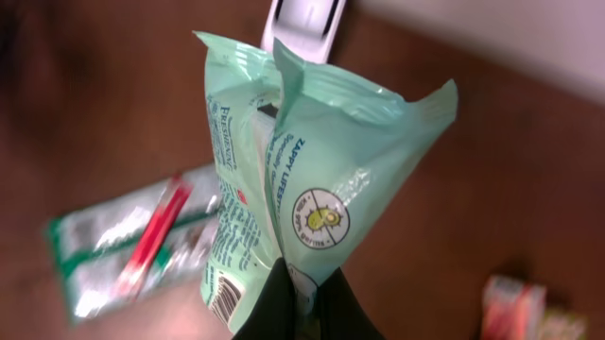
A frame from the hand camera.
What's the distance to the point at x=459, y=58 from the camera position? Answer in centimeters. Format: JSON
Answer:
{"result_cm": 44.6}
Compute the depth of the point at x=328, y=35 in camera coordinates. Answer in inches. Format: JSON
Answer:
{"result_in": 15.1}
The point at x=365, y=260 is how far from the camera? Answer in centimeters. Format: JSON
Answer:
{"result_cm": 41.3}
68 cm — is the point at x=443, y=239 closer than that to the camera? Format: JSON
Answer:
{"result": true}
